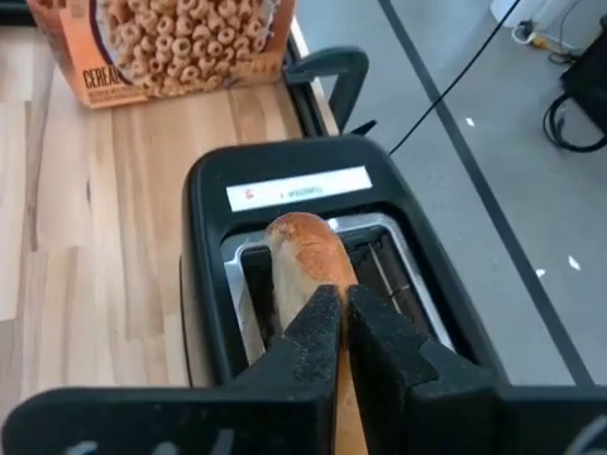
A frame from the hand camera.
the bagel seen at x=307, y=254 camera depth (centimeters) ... 12.5
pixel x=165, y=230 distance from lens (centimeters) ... 34.3
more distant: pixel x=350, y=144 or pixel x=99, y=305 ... pixel x=99, y=305
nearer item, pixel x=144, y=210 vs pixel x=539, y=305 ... pixel x=144, y=210
